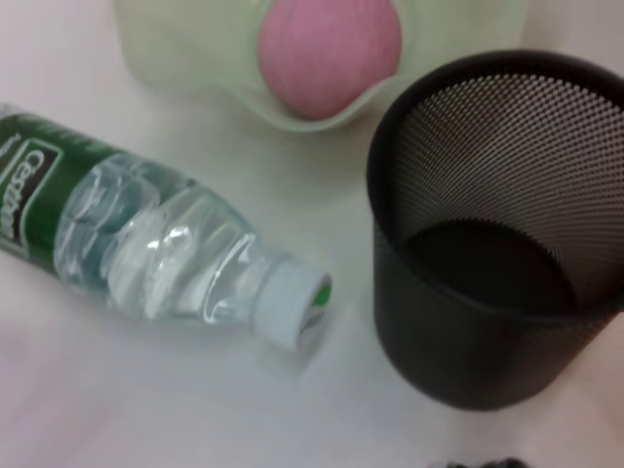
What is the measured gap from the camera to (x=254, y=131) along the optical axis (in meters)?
0.297

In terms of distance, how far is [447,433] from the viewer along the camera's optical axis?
0.725 ft

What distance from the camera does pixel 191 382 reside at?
24.0cm

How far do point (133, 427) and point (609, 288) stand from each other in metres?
0.182

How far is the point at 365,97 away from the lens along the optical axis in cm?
22.7

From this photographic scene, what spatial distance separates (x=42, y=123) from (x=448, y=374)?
0.186m

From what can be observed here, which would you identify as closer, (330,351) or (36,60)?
(330,351)

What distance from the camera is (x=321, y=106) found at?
0.254 m

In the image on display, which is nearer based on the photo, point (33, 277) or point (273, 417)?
point (273, 417)

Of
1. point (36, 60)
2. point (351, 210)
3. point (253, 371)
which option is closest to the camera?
point (253, 371)

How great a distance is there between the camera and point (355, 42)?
246mm

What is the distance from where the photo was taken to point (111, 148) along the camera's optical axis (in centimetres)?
23.7

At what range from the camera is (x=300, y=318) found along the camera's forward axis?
0.664ft

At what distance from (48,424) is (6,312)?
0.057 metres

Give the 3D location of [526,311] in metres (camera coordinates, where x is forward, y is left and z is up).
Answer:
(0.233, -0.082, -0.030)

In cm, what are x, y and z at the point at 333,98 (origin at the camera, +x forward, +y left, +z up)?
(25.0, -0.6, 5.8)

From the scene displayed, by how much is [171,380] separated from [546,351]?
149 millimetres

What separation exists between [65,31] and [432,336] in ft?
0.950

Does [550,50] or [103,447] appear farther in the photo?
[550,50]

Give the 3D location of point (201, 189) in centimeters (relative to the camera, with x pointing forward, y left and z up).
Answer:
(23.0, 4.6, 1.8)

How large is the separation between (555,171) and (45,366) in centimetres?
21.5

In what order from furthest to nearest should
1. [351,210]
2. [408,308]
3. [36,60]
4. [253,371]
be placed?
[36,60] → [351,210] → [253,371] → [408,308]

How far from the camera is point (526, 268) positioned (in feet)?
0.788
